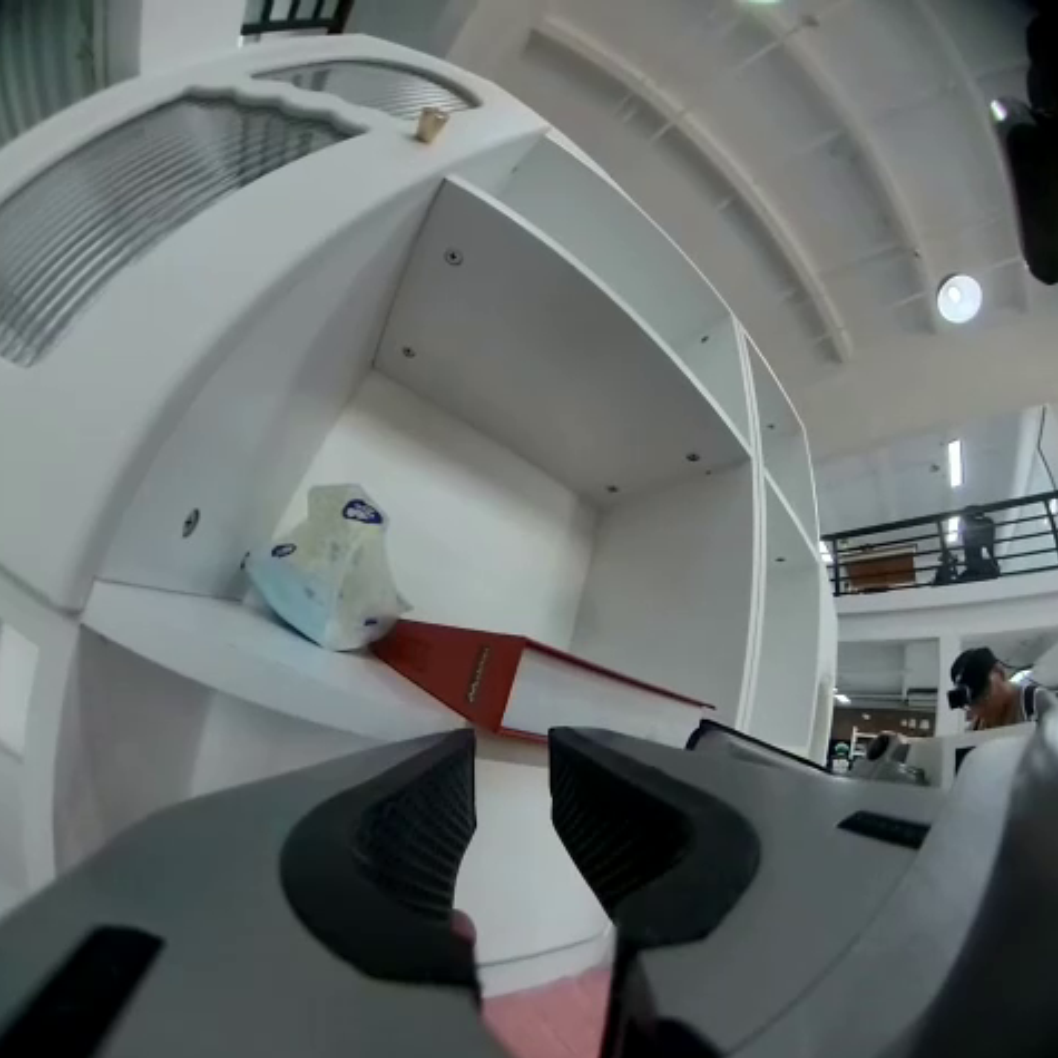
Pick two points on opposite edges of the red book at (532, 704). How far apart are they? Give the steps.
Actual size ≈ 3.4 cm
Endpoints: (521, 735), (552, 649)
Apparent size = sqrt((552 - 521)^2 + (735 - 649)^2) = 91 px
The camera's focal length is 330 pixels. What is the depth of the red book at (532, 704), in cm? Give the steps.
Distance from the camera = focal length * actual size / apparent size = 330 * 3.4 / 91 = 12.3 cm
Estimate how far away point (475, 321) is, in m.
0.267
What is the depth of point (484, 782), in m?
0.370
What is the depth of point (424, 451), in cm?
38.0
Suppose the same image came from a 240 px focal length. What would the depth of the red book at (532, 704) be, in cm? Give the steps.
Distance from the camera = focal length * actual size / apparent size = 240 * 3.4 / 91 = 9.0 cm
